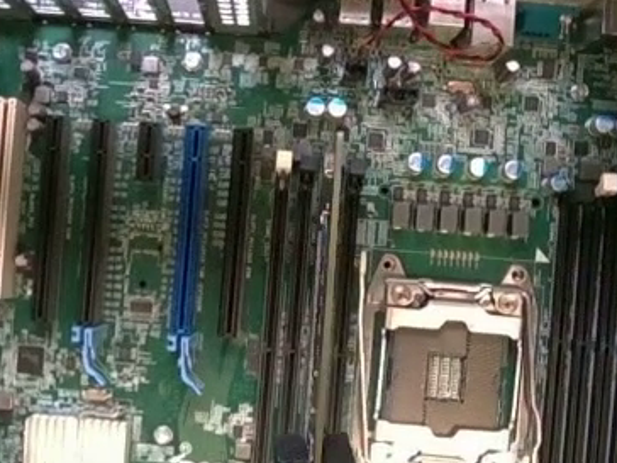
- the point at (616, 104) depth from viewpoint: 12.0 inches
- the point at (111, 390) distance to camera: 11.2 inches
- the point at (616, 104)–the point at (477, 402) distance: 5.7 inches
- est. distance the point at (309, 219) to the point at (504, 396): 4.5 inches
- the point at (504, 396) distance from viewpoint: 11.5 inches
- the point at (455, 233) z distance from camera: 11.6 inches
- the point at (477, 402) camera range: 11.4 inches
- the point at (309, 219) distance from lens: 11.4 inches
